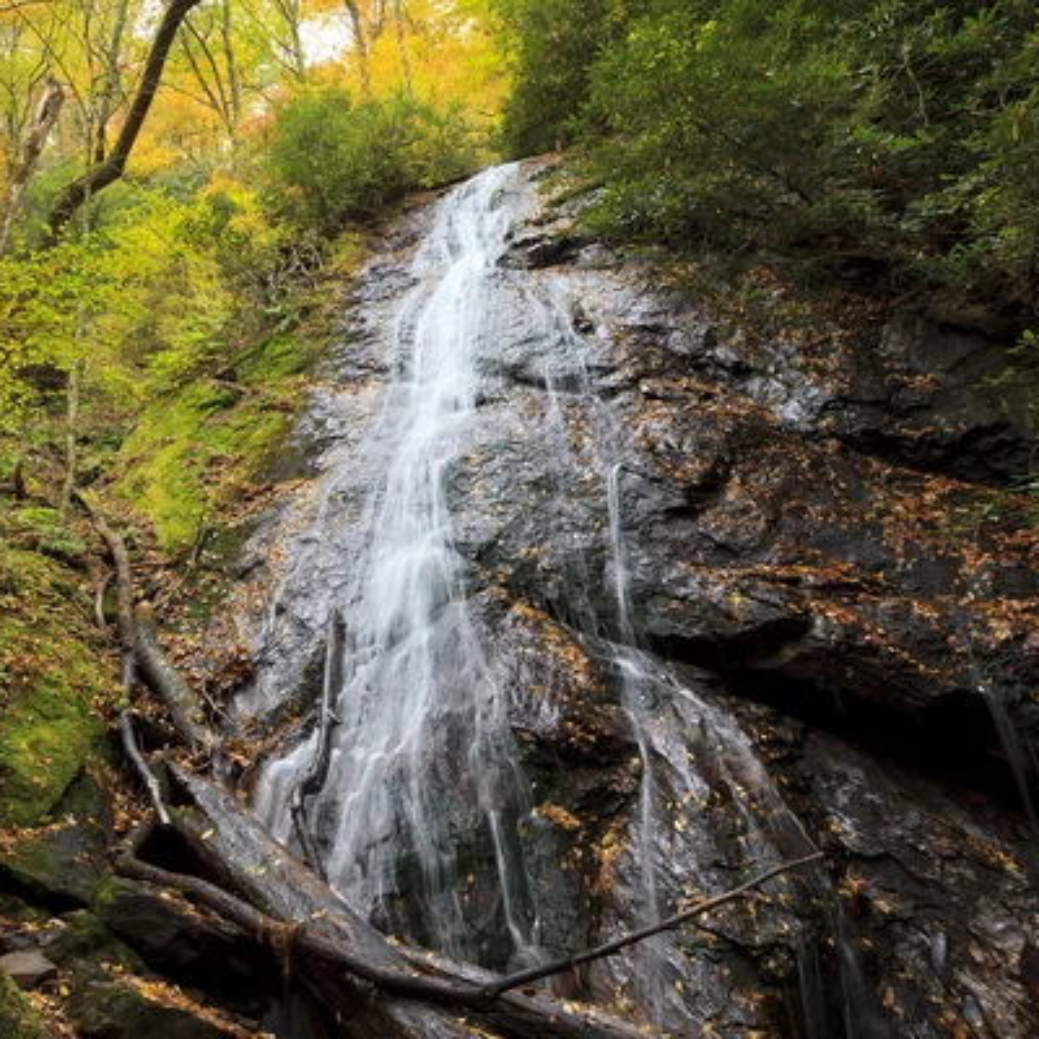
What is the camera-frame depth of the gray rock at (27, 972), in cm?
328.1
